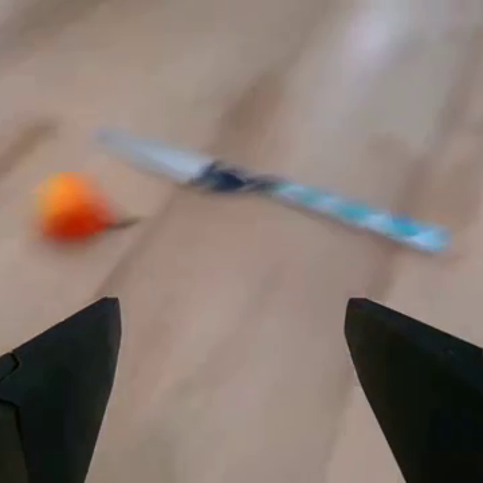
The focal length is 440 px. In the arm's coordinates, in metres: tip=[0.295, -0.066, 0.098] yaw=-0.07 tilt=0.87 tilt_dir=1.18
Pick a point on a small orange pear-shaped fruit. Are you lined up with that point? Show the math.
Small orange pear-shaped fruit: pixel (75, 216)
Where the gripper would land if lowered straight down: (137, 385)
Error right in the image ≈ -0.039 m
Error up in the image ≈ 0.066 m
Image right, in the arm's axes = (cos(yaw), sin(yaw)) = (cos(-0.07), sin(-0.07)) = (0.998, -0.070)
Image up, in the arm's axes = (-sin(yaw), cos(yaw)) = (0.070, 0.998)
Move = error right · image right + error up · image up = -0.039 · (0.998, -0.070) + 0.066 · (0.070, 0.998) = (-0.034, 0.069) m
Goal = tip + move = (0.295, -0.066) + (-0.034, 0.069) = (0.261, 0.003) m
Length of the move = √((-0.034)² + 0.069²) = 0.077 m
Lined up (within 0.02 m)? 0.077 ≥ 0.02, so no
